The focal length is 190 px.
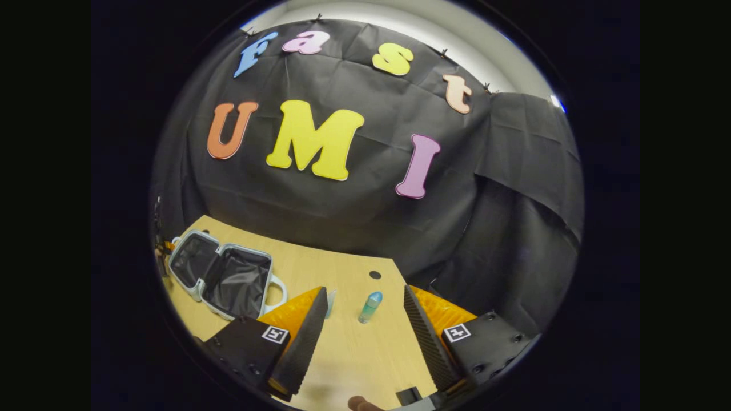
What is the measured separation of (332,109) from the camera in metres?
0.634

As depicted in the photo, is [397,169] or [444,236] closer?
[397,169]

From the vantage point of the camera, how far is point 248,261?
542 mm

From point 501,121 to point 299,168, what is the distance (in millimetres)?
1159

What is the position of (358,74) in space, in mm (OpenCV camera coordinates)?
(-38, -691, 600)

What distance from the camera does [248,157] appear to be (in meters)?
0.643

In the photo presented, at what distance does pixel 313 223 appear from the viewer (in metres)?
0.771

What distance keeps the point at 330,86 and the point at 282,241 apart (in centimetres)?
83.4

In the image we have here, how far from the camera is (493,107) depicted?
2.533ft

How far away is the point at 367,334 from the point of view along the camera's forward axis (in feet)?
1.361

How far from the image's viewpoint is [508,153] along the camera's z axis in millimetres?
703

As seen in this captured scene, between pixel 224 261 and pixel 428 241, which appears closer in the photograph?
pixel 224 261

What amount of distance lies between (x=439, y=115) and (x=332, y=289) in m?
0.989

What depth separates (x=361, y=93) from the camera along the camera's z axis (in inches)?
25.04

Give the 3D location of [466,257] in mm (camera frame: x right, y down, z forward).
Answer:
(556, 305, 862)

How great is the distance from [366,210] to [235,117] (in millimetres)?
821

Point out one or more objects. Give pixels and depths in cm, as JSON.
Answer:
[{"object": "small bottle", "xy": [370, 306], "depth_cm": 42.0}]

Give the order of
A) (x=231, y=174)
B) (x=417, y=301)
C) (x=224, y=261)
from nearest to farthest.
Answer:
1. (x=417, y=301)
2. (x=224, y=261)
3. (x=231, y=174)
